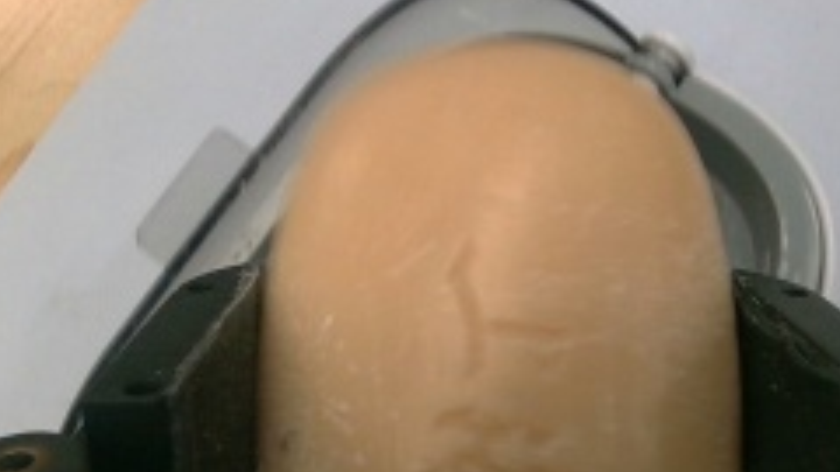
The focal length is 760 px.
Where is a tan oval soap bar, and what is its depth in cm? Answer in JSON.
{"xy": [498, 375], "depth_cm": 8.1}
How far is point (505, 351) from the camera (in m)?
0.081
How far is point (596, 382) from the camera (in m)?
0.083
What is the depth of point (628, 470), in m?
0.083
